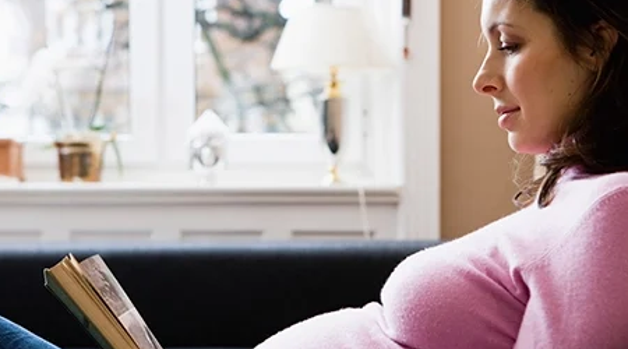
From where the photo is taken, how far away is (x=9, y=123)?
151 inches

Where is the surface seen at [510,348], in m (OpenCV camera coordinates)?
(0.21, 0.18, 1.40)

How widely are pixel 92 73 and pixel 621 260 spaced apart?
9.06 ft

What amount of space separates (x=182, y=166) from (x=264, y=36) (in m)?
0.45

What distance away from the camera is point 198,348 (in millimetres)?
2694

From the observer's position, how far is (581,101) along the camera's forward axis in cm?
145

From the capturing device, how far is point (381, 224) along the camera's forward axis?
3517mm

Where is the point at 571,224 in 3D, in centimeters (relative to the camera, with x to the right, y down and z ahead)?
(26, 5, 132)

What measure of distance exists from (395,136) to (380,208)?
220 millimetres

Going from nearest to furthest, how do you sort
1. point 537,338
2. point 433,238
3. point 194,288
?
point 537,338, point 194,288, point 433,238

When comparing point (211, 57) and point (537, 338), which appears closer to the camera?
point (537, 338)

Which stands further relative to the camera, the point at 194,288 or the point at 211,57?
the point at 211,57

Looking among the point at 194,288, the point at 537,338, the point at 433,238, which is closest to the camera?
the point at 537,338

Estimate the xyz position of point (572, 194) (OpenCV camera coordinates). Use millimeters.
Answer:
(271, 21, 1375)

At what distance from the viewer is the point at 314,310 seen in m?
2.66

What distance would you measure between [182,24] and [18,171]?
0.63 meters

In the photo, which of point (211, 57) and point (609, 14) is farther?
point (211, 57)

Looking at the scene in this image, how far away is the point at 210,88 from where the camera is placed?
3.85 m

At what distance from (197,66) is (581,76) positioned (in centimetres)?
250

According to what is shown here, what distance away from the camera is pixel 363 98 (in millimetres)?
3782

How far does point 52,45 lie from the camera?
383 centimetres

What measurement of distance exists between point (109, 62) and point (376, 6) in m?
0.80

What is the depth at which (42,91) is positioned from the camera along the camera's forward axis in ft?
12.3
